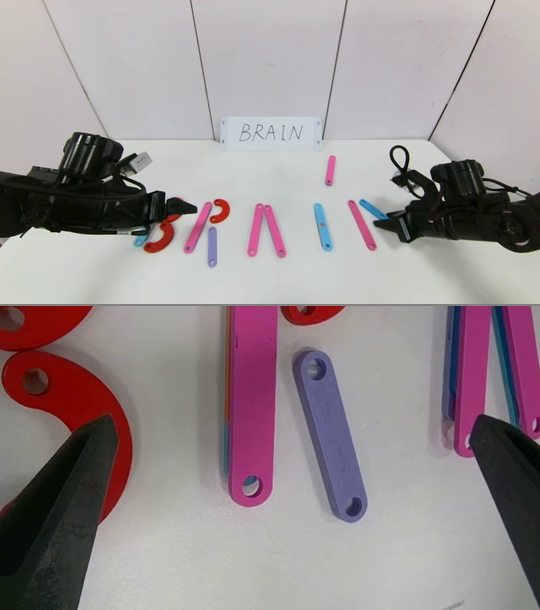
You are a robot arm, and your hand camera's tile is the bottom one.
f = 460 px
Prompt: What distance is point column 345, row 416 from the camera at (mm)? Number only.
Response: 228

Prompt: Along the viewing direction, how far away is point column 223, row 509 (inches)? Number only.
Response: 8.0

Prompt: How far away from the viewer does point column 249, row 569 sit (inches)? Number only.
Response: 8.5

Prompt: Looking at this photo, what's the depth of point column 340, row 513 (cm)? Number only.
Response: 22.5

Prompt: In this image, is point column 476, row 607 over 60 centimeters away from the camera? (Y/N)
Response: N

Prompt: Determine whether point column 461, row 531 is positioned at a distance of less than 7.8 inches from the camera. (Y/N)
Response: N

